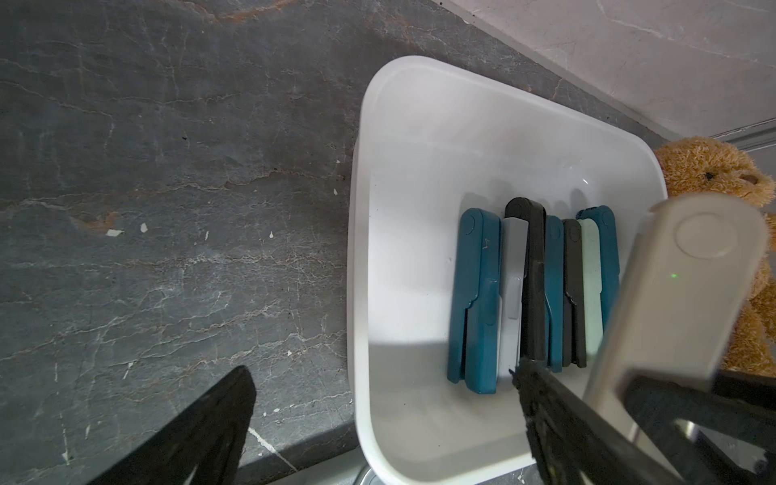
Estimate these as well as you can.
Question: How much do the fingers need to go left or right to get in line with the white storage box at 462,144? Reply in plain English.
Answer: In the left-right direction, the white storage box at 462,144 is displaced from the claw by 73 mm to the right.

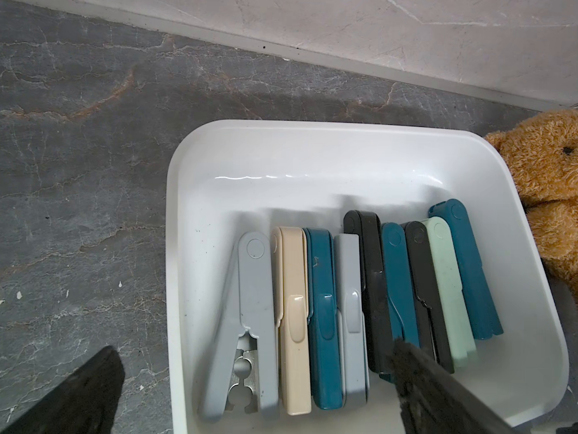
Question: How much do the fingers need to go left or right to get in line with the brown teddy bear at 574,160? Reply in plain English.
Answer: In the left-right direction, the brown teddy bear at 574,160 is displaced from the claw by 359 mm to the right.

